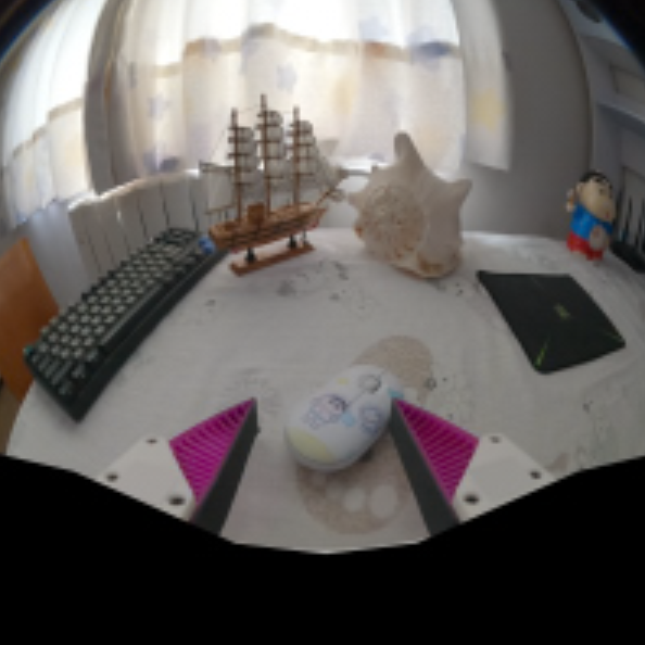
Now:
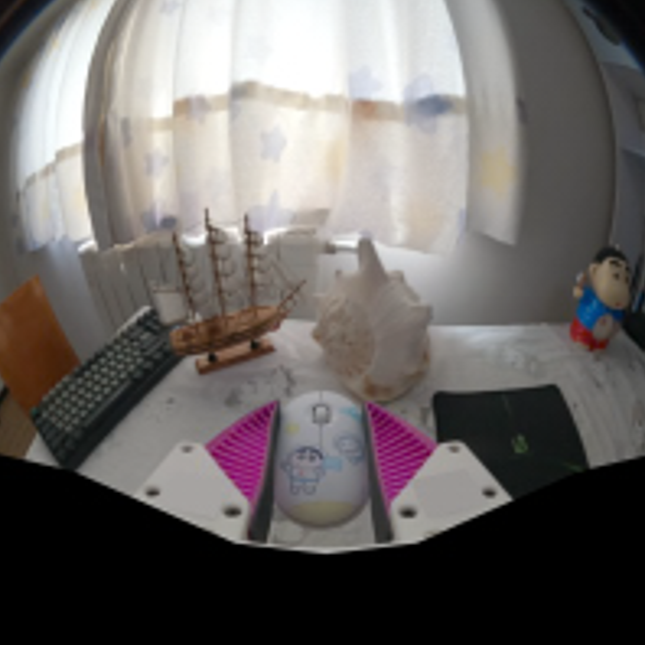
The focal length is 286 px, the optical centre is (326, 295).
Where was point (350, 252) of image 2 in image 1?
[361, 175]
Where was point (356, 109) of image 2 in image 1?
[367, 48]
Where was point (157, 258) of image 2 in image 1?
[160, 198]
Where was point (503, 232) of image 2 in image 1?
[496, 160]
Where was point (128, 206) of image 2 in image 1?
[132, 145]
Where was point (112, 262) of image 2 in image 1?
[107, 212]
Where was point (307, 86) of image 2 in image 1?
[316, 32]
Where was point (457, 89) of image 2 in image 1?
[454, 38]
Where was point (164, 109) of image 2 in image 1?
[168, 57]
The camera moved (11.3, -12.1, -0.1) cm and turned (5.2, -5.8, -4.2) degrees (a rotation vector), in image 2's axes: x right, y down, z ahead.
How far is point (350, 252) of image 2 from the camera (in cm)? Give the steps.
Same point in image 1: (361, 175)
Lens distortion: too large to triangulate
Estimated depth ≈ 66.0 cm
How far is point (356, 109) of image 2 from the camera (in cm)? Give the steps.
Same point in image 1: (367, 48)
Lens distortion: too large to triangulate
Estimated depth ≈ 46.5 cm
